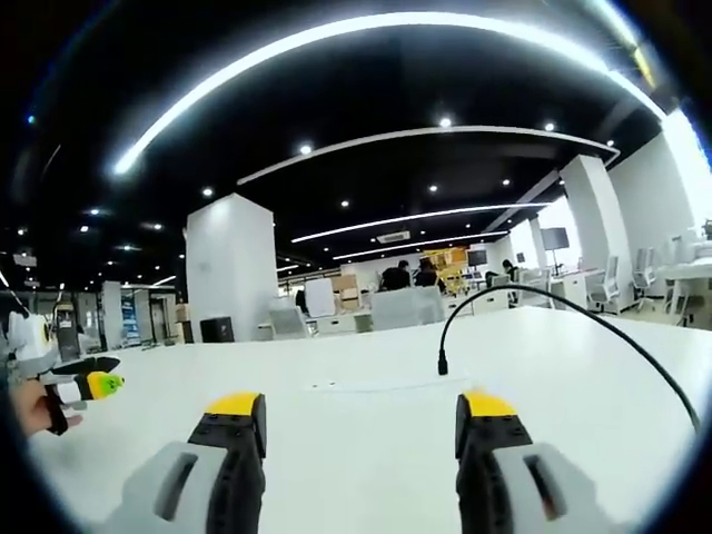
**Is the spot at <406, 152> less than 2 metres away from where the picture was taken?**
no

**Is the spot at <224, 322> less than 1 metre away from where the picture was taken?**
no

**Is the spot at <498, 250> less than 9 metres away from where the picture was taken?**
yes

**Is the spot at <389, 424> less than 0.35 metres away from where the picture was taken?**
yes

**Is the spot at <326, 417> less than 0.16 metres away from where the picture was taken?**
no

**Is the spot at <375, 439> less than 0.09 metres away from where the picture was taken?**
no

